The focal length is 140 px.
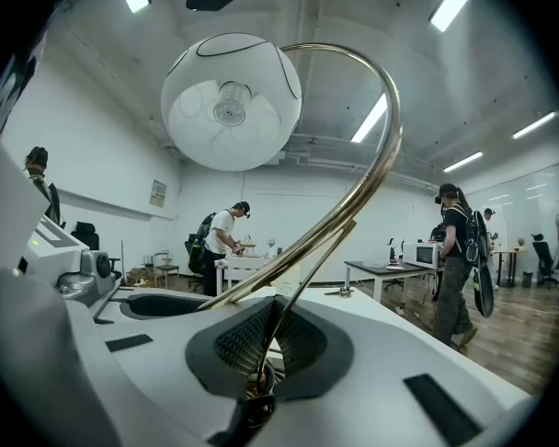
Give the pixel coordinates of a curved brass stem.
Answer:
(368,181)

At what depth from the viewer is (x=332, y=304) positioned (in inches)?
20.20

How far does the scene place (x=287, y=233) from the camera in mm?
3070

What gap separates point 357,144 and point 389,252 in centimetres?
293.7

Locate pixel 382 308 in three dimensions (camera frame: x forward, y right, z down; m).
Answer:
(0.433, 0.416, 0.342)

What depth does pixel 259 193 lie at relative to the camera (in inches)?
122.47

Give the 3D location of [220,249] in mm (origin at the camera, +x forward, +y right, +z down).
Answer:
(1757, -798, 353)

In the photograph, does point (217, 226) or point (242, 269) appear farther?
point (217, 226)

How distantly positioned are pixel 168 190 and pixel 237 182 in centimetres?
165.7

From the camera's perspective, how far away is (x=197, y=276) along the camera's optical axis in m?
2.85

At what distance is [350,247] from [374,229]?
2.767 feet

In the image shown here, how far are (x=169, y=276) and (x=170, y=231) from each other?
108.4 cm

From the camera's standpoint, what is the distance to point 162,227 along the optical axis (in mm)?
2545

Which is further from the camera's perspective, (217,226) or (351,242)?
(351,242)

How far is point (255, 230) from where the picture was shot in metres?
3.04

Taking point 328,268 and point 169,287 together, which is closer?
point 169,287

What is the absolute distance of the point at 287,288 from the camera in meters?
0.42

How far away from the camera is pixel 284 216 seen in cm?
309.9

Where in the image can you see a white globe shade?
(230, 102)
